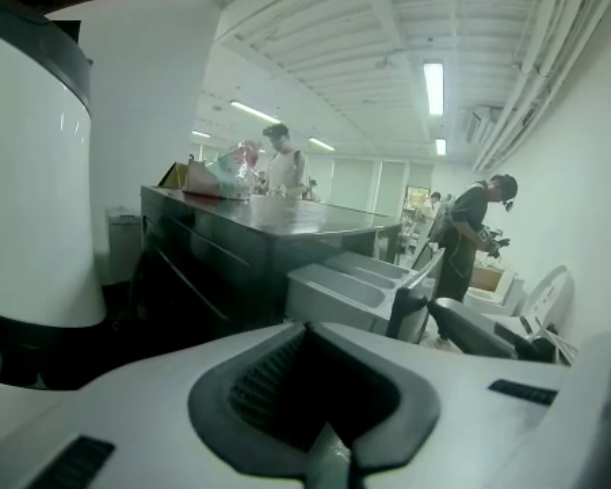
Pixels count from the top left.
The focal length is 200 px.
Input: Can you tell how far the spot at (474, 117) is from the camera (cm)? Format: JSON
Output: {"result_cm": 214.9}
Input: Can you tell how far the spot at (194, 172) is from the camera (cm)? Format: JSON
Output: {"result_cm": 40.0}
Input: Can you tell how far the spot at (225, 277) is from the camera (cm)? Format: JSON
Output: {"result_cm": 21.8}
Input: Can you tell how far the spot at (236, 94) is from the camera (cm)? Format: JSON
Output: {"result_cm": 312.0}
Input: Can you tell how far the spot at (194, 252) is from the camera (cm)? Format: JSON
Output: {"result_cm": 26.3}
